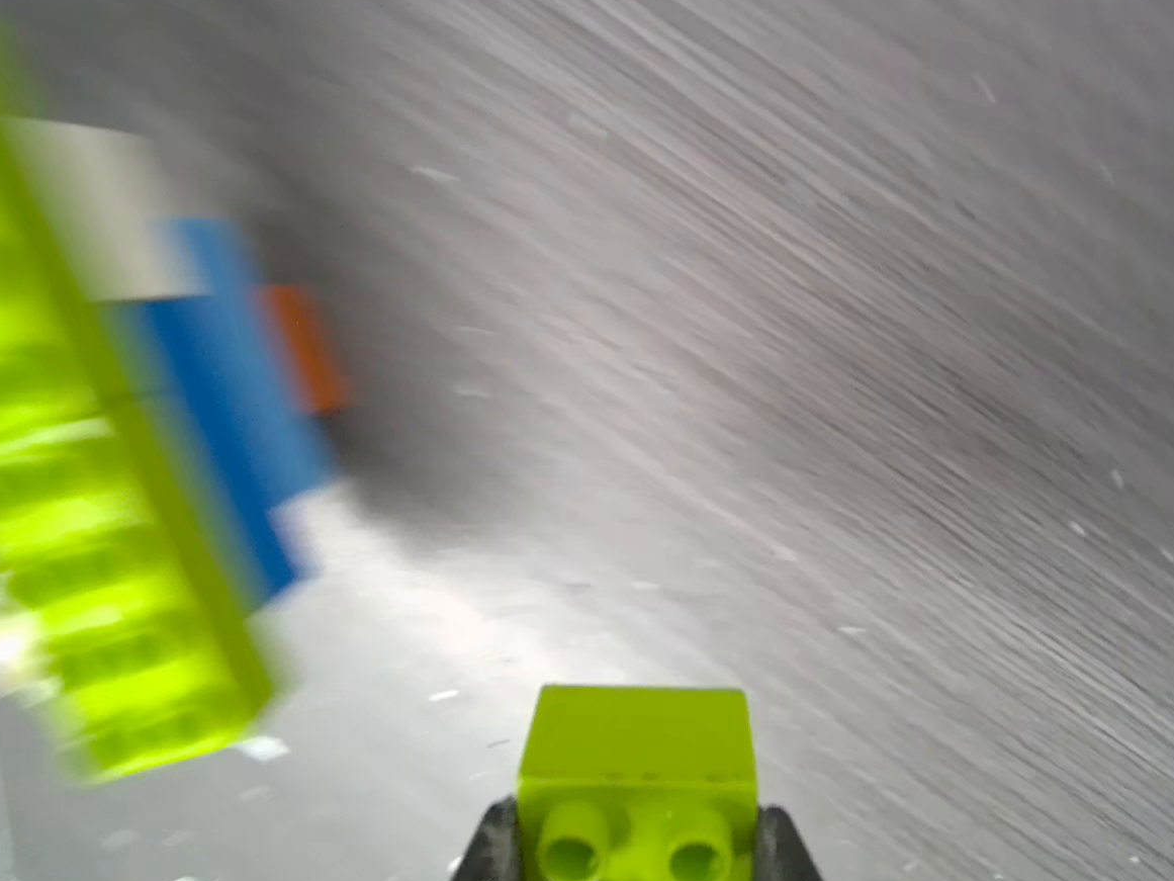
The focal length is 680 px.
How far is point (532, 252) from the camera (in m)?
0.18
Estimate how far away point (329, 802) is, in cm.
21.1
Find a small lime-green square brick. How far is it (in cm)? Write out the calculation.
Position in the image: (638, 766)
Edge pixels: (522, 834), (752, 840)
Size in the image = √((752 - 522)² + (840 - 834)²) = 230 px
True size ≈ 2.9 cm
Depth = focal length · true size / size in the image = 680 · 2.9 / 230 = 8.6 cm
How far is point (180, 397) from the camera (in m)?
0.13
